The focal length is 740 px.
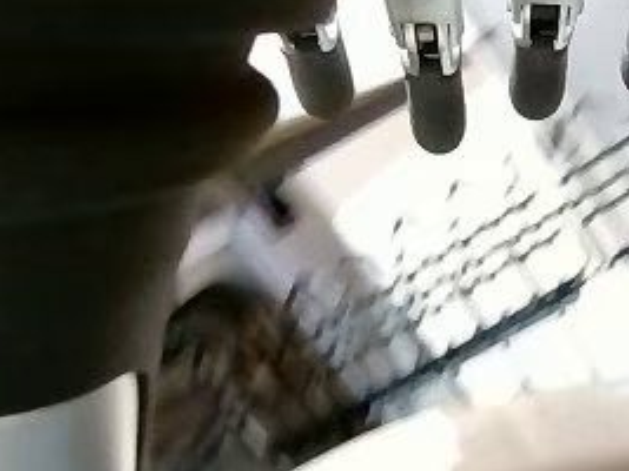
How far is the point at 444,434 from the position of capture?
0.134 metres

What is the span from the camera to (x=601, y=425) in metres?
0.125

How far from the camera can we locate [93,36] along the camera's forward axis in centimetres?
5.7

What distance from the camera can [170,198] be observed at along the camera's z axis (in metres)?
0.071

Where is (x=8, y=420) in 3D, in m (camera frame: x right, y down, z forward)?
(-0.030, 0.019, 0.080)

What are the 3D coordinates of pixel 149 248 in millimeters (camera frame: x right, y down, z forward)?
(-15, 1, 74)

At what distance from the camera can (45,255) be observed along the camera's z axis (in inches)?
2.75

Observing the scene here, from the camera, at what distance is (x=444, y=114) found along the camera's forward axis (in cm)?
18.2

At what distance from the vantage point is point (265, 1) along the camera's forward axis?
0.197 ft

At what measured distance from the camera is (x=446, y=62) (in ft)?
0.567

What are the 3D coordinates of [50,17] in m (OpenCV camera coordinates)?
(-0.017, -0.015, 0.056)

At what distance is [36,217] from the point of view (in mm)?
66
